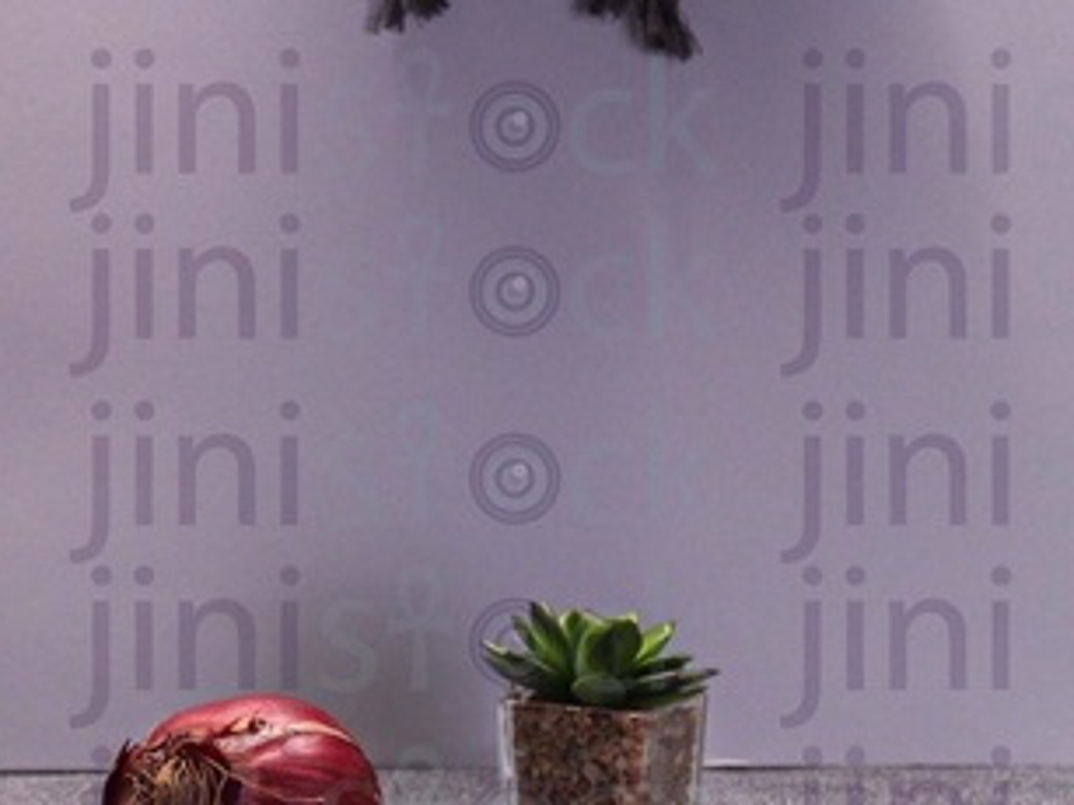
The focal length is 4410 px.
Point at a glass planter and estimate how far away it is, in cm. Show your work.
Position in the image: (599, 782)
Endpoints: (502, 785), (697, 778)
Size in pixels = sqrt((697 - 502)^2 + (785 - 778)^2) = 195 px
True size: about 5.8 cm
Depth = focal length * true size / size in pixels = 4410 * 5.8 / 195 = 131.2 cm
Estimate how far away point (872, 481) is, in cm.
147.8
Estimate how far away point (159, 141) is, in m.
1.46
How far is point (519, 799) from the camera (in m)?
1.33
